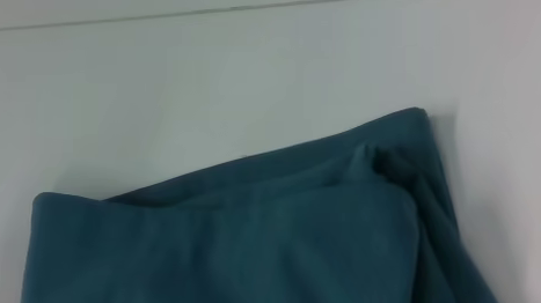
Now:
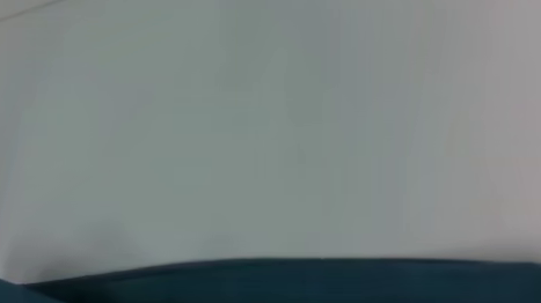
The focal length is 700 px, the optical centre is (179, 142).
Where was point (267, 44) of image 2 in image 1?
[166, 100]
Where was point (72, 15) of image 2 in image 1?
[44, 44]
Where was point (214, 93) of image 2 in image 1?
[128, 126]
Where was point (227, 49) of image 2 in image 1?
[142, 97]
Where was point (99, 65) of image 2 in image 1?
[56, 87]
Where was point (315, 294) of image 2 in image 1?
[154, 268]
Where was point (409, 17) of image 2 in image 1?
[249, 103]
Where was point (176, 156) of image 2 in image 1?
[95, 165]
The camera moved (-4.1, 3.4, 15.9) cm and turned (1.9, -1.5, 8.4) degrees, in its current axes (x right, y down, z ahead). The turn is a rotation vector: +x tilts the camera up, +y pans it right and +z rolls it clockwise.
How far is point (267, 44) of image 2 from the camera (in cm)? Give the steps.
Same point in image 1: (166, 100)
Lens distortion: small
Without the rotation = (166, 100) rotated by (-1.9, 1.5, -8.4) degrees = (180, 124)
Disparity in x = 180 - 267 = -87 px
Pixels from centre = 180 - 179 = 1 px
Depth = (focal length * move right - pixels from centre * move ahead) / disparity = (700 * (-4.1) - 1 * 15.9) / (-87) = (-2870 - 15.9) / (-87) = -2885.9 / (-87) = 33.2 cm
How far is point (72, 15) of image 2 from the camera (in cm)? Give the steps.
Same point in image 1: (44, 44)
Lens distortion: small
Without the rotation = (44, 44) rotated by (-1.9, 1.5, -8.4) degrees = (52, 87)
Disparity in y = 87 - 15 = 72 px
Pixels from centre = 87 - 142 = -55 px
Depth = (focal length * move down - pixels from centre * move ahead) / disparity = (700 * 3.4 - (-55) * 15.9) / 72 = (2380 - (-874.5)) / 72 = 3254.5 / 72 = 45.2 cm
